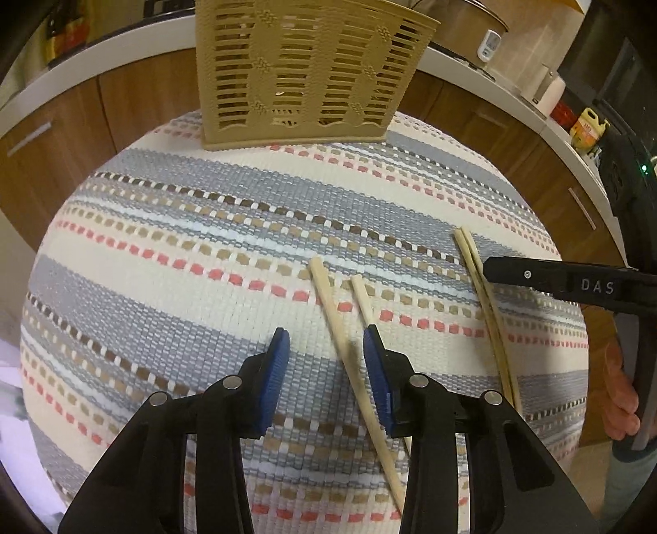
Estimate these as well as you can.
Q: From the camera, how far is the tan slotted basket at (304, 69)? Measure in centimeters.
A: 14.1
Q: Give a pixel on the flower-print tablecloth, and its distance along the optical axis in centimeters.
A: not visible
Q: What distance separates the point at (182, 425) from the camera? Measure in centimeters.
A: 6.2
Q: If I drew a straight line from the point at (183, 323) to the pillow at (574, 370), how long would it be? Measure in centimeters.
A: not visible
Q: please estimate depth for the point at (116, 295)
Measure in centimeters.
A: 11.6
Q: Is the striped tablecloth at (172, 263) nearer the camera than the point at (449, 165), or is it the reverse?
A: striped tablecloth at (172, 263)
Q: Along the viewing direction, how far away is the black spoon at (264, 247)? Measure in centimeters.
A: can't see any black spoon
